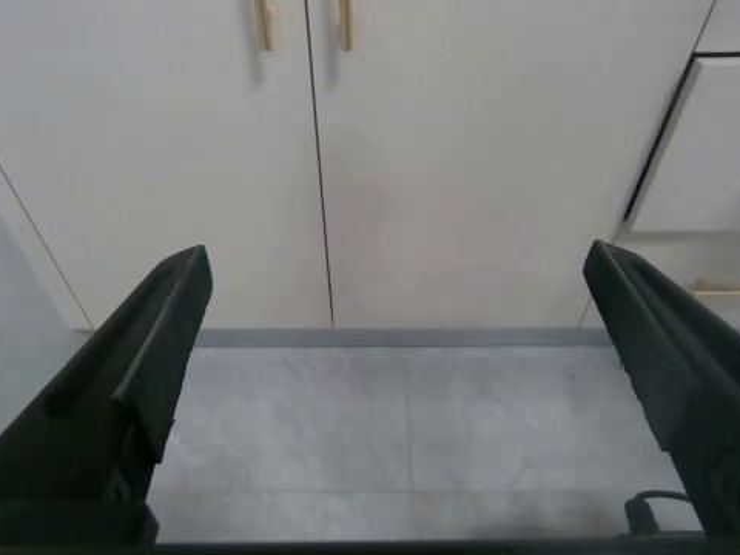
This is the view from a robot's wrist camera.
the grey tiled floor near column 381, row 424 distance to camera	0.897 m
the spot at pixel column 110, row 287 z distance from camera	0.780 m
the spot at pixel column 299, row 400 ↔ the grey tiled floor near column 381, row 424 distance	0.157 m
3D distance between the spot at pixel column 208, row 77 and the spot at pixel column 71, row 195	0.263 m
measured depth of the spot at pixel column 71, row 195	0.656 m
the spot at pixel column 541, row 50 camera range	0.535 m
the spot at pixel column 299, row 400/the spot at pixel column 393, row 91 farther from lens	the spot at pixel column 299, row 400
